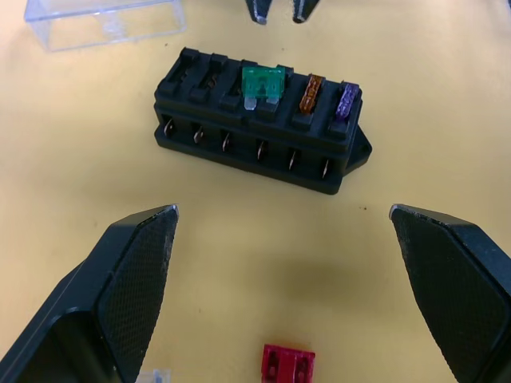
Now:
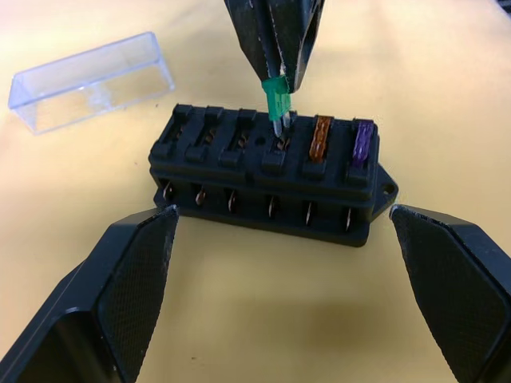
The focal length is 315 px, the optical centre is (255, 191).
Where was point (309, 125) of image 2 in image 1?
[302, 82]
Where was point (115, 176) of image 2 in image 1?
[121, 104]
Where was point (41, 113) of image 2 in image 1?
[54, 33]
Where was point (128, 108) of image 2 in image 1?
[140, 42]
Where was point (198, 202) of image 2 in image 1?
[196, 140]
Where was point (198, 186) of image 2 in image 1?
[197, 125]
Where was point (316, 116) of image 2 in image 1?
[310, 74]
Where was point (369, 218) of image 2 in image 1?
[343, 169]
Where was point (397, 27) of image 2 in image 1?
out of view
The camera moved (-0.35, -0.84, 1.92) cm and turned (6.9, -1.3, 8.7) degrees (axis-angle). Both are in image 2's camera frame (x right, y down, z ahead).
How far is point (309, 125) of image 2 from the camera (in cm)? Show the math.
Same point in image 1: (302, 82)
Lens distortion: small
With the camera's turn undone = (302, 82) rotated by (-6.9, 1.3, -8.7) degrees = (294, 116)
Disparity in x = 294 − 309 = -15 px
Pixels from centre = 294 − 255 = 39 px
Depth = (focal length × move right − pixels from centre × move ahead) / disparity = (315 × (-0.35) − 39 × 1.92) / (-15) = (-110.25 − 74.88) / (-15) = -185.13 / (-15) = 12.3 cm
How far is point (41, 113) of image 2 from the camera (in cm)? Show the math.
Same point in image 1: (54, 33)
Lens distortion: small
With the camera's turn undone = (54, 33) rotated by (-6.9, 1.3, -8.7) degrees = (55, 109)
Disparity in x = 55 − 41 = 14 px
Pixels from centre = 55 − 255 = -200 px
Depth = (focal length × move right − pixels from centre × move ahead) / disparity = (315 × (-0.35) − (-200) × 1.92) / 14 = (-110.25 − (-384)) / 14 = 273.75 / 14 = 19.6 cm
